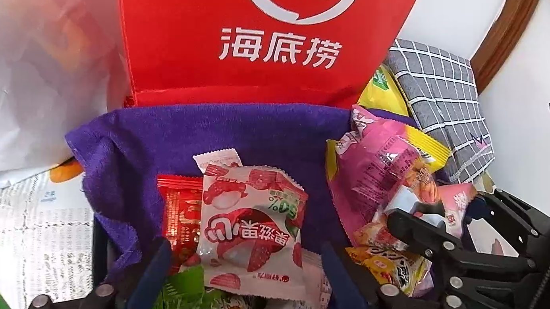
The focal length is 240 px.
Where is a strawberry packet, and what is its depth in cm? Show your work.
Pixel: (251, 213)
Opposite edges: (200, 226), (300, 234)
Size in pixels = √((300 − 200)² + (234 − 226)²) = 100 px
Actual size ≈ 5.4 cm
Distance = focal length × actual size / size in pixels = 240 × 5.4 / 100 = 13.0 cm
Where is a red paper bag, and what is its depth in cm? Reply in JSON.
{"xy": [263, 0], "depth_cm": 12.5}
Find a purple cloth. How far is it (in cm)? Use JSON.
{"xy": [124, 147], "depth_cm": 16.4}
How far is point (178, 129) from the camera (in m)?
0.188
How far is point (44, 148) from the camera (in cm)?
14.1
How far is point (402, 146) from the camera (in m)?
0.157
